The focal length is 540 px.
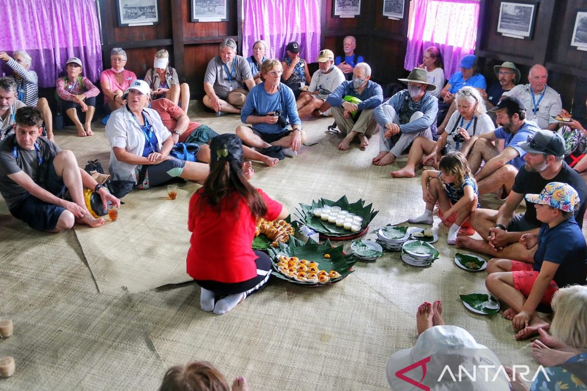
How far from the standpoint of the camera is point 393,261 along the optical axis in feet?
13.1

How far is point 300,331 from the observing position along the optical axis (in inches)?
127

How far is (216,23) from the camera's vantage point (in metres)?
8.15

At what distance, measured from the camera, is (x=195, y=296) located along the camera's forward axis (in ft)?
11.6

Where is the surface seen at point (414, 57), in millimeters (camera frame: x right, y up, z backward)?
(1872, 2149, -8294)

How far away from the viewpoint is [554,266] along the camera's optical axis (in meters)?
3.09

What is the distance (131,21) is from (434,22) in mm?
4341

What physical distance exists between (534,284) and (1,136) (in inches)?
209

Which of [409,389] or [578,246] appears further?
[578,246]

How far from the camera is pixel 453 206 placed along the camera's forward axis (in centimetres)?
424

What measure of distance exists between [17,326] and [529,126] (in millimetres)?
4357

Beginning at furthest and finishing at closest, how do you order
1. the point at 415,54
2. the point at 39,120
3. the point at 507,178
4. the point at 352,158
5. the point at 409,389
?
1. the point at 415,54
2. the point at 352,158
3. the point at 507,178
4. the point at 39,120
5. the point at 409,389

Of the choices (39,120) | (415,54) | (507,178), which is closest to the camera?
(39,120)

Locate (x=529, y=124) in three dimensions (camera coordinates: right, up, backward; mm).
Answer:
(2137, 638, -4831)

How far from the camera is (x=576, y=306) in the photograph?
2053mm

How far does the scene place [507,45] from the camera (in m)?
6.87

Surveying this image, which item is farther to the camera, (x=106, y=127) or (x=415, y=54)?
(x=415, y=54)

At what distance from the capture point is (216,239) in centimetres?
311

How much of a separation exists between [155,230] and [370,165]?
2577 mm

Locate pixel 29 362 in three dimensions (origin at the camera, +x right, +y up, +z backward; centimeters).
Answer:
(-145, -91, -293)

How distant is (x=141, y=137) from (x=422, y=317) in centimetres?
304

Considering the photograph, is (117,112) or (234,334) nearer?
(234,334)

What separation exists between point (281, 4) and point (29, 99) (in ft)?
13.5
